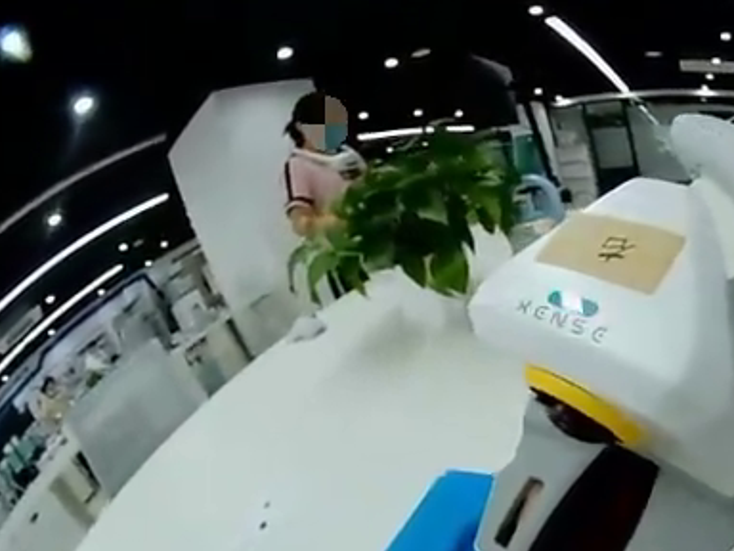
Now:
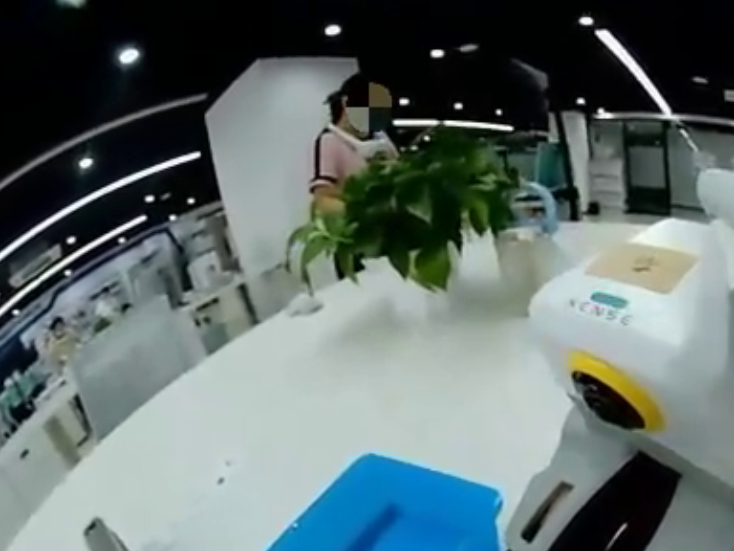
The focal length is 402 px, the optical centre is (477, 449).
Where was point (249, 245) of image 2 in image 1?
[231, 279]
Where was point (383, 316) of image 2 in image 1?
[396, 328]
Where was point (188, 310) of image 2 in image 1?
[179, 352]
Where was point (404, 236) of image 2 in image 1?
[412, 243]
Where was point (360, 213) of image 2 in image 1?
[364, 224]
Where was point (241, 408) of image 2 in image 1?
[266, 443]
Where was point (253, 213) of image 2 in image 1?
[230, 246]
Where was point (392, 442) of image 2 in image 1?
[451, 458]
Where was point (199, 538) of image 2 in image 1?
out of view
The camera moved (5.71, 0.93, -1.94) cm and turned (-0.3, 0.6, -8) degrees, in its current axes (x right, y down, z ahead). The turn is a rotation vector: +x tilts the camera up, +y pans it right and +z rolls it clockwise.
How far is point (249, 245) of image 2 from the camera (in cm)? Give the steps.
Same point in image 1: (231, 279)
Lens distortion: too large to triangulate
Depth by eye ≈ 276.7 cm
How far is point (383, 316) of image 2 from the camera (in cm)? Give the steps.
Same point in image 1: (396, 328)
Lens distortion: too large to triangulate
Depth by eye ≈ 74.2 cm
